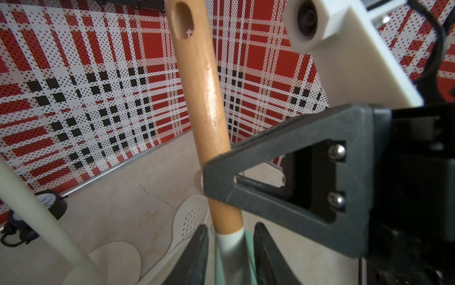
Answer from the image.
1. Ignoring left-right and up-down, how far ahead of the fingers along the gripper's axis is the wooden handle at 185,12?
2.9 cm along the approach axis.
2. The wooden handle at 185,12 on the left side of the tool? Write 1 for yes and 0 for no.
1
